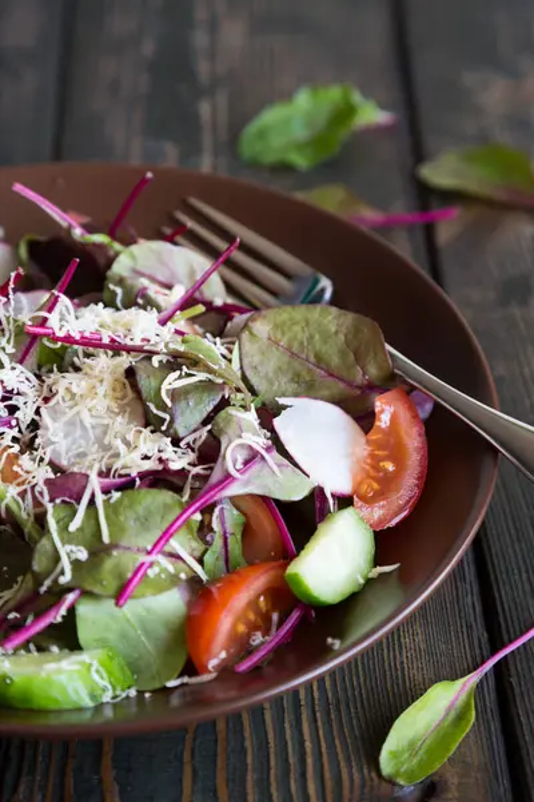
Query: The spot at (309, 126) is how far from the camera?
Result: ~29.9 inches
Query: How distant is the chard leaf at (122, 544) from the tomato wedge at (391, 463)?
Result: ~4.1 inches
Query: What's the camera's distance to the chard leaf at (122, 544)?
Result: ~18.1 inches
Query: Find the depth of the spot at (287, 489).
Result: ~18.9 inches
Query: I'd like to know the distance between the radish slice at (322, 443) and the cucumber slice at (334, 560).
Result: ~1.9 inches
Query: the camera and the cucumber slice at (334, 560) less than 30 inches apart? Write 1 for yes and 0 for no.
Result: 1
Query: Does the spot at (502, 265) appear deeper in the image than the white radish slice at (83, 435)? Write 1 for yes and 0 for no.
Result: 1
